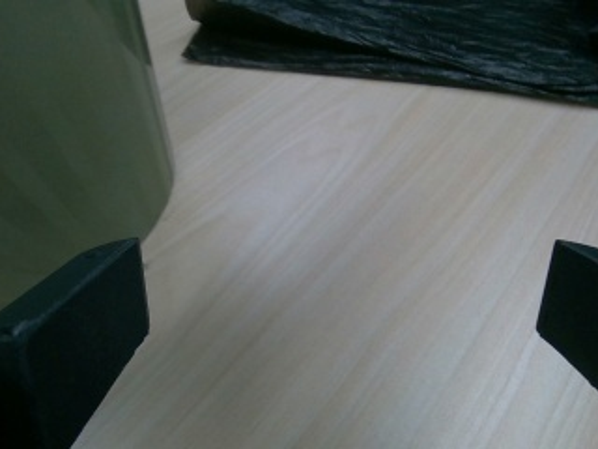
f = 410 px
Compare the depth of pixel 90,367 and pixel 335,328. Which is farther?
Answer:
pixel 335,328
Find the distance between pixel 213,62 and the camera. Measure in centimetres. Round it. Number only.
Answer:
31
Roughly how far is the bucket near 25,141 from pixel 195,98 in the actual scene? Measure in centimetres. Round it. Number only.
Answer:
17
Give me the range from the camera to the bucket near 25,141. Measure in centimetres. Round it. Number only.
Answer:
14
